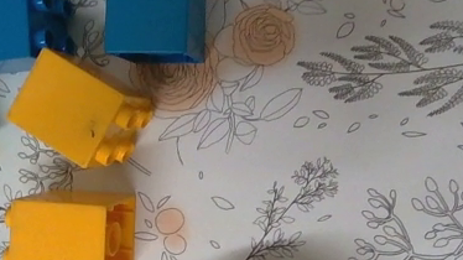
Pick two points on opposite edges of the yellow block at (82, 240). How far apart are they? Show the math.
Real size ≈ 4.9 cm
Endpoints: (10, 237), (134, 243)
Size in pixels = √((134 − 10)² + (243 − 237)²) = 124 px
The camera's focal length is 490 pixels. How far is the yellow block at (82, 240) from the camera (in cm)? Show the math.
Depth = focal length × real size / size in pixels = 490 × 4.9 / 124 = 19.4 cm
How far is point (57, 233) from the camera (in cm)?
18.0
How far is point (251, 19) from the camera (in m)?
0.206
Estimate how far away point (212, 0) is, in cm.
20.9
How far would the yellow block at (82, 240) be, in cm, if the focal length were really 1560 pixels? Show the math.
Depth = focal length × real size / size in pixels = 1560 × 4.9 / 124 = 61.6 cm
